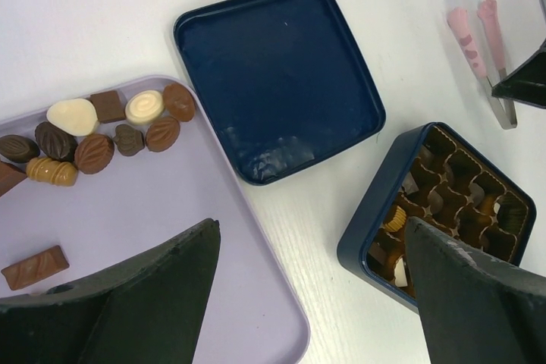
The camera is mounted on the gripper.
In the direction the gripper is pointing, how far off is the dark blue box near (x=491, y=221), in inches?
About 4.8 in, forward only.
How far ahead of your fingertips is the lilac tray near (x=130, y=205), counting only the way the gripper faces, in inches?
3.5 in in the pointing direction.
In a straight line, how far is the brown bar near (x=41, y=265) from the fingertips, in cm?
About 24.0 cm.
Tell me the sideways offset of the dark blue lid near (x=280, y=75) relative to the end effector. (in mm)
That's 34 mm left.
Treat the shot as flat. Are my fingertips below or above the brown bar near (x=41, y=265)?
The fingertips appear above the brown bar near (x=41, y=265) in the shot.
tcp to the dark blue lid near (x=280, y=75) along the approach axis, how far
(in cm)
23.2 cm forward.
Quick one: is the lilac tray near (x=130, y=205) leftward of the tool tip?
yep
